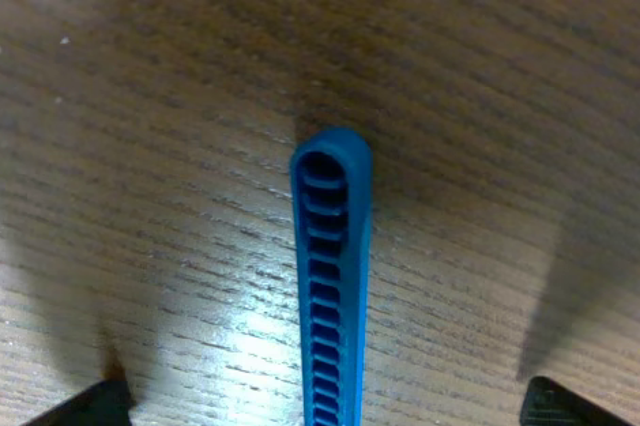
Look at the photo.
sideways + vertical offset from gripper axis to the blue razor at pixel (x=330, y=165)
Give it in cm. Tell me briefly.
Answer: About 0.3 cm to the right and 5.4 cm up.
Depth to the blue razor, please. Give it in cm. Answer in a sentence.
Answer: Its depth is about 6.8 cm.
